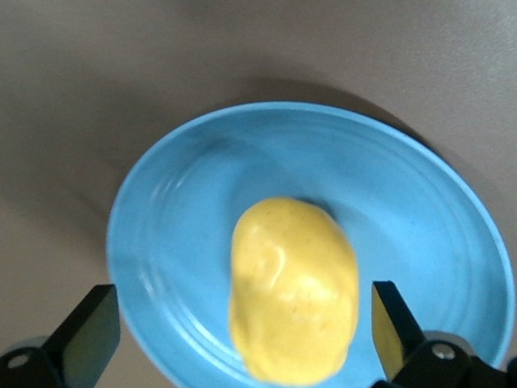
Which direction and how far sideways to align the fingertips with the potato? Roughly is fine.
2cm right.
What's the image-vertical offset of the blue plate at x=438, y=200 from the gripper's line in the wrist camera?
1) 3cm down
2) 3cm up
2
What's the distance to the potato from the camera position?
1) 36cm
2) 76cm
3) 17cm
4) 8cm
3
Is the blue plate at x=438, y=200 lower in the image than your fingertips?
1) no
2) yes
1
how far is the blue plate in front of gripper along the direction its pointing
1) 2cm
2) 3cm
2
